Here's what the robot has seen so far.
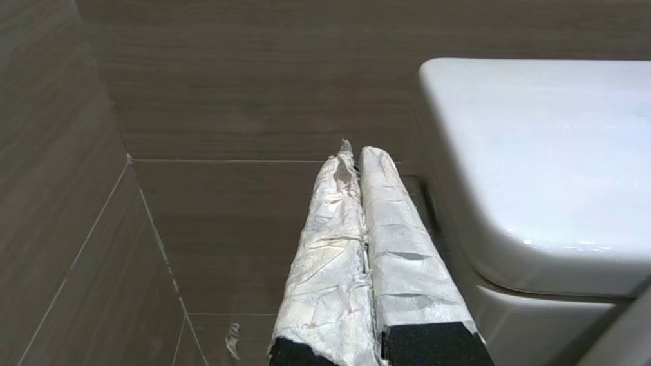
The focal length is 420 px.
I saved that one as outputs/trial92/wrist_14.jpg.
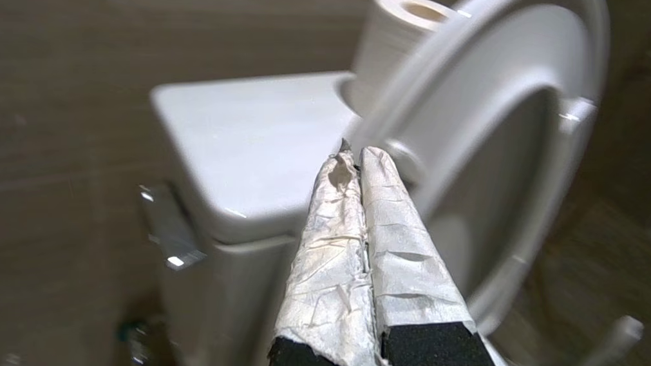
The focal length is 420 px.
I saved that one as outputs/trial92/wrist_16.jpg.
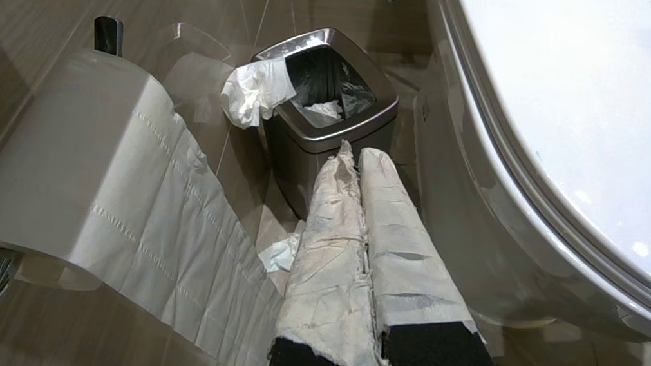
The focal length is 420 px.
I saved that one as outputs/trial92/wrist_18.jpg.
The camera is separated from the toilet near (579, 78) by 41.9 cm.
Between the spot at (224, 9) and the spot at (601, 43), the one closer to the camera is the spot at (601, 43).
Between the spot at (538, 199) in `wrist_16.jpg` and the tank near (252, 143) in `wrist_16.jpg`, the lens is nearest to the tank near (252, 143) in `wrist_16.jpg`.
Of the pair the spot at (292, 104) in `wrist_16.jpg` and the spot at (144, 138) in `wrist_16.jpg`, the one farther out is the spot at (144, 138) in `wrist_16.jpg`.
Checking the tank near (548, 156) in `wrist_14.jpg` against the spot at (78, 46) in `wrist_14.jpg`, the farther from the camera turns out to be the spot at (78, 46) in `wrist_14.jpg`.
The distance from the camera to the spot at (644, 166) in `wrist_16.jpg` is 70.4 cm.
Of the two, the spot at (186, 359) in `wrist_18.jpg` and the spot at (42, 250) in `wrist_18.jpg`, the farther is the spot at (186, 359) in `wrist_18.jpg`.
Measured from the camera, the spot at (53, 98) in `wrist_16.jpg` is 41.5 cm away.
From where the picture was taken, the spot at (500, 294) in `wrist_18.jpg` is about 63.8 cm away.
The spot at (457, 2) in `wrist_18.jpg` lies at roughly 50.2 cm from the camera.
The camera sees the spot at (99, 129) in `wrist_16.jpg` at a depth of 46.4 cm.
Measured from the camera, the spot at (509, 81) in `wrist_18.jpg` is 42.1 cm away.
